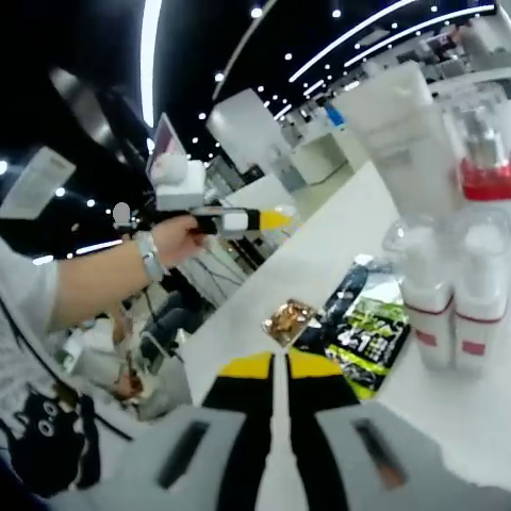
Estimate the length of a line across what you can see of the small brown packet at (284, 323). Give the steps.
True size ≈ 6.3 cm
Edges: (272, 336), (305, 303)
Size in pixels = √((305 - 272)² + (336 - 303)²) = 47 px
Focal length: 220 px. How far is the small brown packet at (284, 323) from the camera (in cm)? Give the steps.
Distance = focal length × true size / size in pixels = 220 × 6.3 / 47 = 29.5 cm
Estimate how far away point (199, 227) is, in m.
0.279
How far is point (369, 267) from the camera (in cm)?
27.0
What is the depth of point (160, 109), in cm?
266.2
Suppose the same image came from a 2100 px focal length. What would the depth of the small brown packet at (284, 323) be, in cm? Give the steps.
Distance = focal length × true size / size in pixels = 2100 × 6.3 / 47 = 281.5 cm
